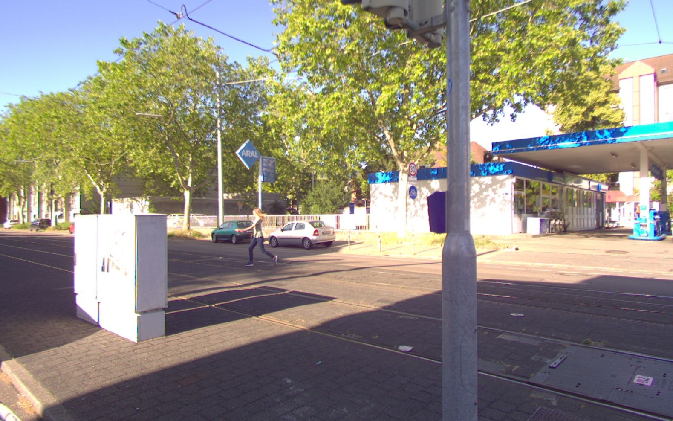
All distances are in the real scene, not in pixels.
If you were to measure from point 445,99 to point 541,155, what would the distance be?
24.3 m

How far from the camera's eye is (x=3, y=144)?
196 ft

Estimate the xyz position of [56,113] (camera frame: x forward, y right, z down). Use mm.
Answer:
(39830, -25843, -8700)

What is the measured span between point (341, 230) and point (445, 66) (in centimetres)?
2925

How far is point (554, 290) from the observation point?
7.76 meters

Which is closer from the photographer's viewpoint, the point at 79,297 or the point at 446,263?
the point at 79,297

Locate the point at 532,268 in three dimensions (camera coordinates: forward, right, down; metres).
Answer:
(12.74, 5.94, 1.69)

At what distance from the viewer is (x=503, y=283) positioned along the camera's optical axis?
8518 mm

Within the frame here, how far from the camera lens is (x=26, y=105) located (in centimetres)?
5299

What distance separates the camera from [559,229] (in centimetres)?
2566

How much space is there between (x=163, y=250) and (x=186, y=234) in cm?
2836

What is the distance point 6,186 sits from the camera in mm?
61924

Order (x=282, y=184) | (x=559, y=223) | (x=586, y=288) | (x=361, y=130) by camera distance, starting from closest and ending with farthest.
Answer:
(x=586, y=288), (x=361, y=130), (x=559, y=223), (x=282, y=184)

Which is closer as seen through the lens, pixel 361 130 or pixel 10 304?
pixel 10 304

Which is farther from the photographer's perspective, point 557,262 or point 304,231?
point 304,231

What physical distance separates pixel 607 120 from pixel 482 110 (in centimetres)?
5535

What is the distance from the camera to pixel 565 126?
49.5 metres

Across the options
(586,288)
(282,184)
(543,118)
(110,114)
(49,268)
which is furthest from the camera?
(543,118)

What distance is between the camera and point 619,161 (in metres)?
26.1

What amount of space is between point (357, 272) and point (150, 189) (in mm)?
67608

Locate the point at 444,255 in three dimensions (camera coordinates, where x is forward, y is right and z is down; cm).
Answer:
(1698, 434, 174)

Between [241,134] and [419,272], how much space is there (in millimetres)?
25425

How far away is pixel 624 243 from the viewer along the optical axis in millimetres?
18336
